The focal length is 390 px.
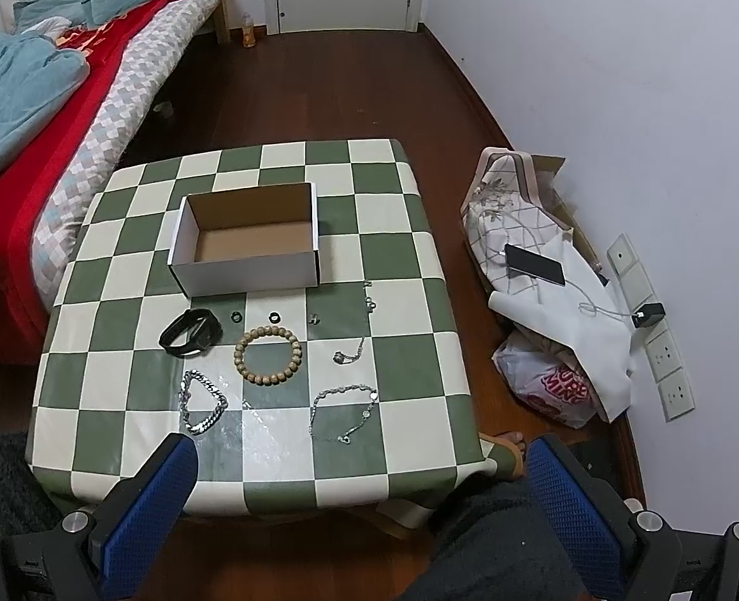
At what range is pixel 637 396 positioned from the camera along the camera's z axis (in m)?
0.748

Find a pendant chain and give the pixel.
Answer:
(359,338)

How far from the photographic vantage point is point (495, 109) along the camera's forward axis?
1374 mm

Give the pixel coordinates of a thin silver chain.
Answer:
(344, 412)

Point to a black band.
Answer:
(192,333)

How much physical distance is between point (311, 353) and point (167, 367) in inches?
6.98

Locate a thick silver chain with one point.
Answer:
[201,403]

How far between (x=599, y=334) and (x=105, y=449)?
0.849 metres

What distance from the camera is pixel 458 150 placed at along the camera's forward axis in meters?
1.397

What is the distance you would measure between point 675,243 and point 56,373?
1.095 metres

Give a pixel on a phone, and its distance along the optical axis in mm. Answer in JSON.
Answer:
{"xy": [534, 264], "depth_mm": 842}

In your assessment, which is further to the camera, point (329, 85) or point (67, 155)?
point (329, 85)

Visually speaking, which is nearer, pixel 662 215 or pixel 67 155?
pixel 67 155

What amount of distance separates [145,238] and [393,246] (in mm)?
370

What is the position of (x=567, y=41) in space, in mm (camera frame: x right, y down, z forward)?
(563, -747, 833)

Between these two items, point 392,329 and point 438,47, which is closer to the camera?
point 392,329

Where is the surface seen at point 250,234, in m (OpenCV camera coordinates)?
(-0.165, -0.093, 0.528)

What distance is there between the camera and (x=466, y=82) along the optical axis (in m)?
1.593

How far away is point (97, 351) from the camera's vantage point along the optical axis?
16.50 inches

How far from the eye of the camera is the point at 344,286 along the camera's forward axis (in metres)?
0.495

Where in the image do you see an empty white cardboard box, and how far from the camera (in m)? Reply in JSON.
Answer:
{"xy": [248, 240], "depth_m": 0.524}

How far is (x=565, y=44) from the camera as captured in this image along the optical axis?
849mm

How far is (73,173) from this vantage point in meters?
0.581
